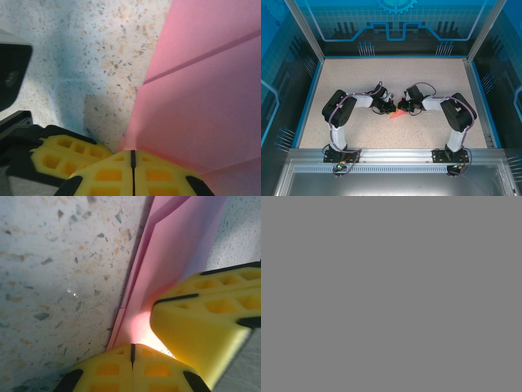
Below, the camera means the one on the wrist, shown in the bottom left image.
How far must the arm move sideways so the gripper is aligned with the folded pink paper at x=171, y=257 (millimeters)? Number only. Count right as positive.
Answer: 23
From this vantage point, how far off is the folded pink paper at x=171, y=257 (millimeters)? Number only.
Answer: 96
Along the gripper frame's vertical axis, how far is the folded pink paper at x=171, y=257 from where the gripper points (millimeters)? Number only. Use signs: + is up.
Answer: 49
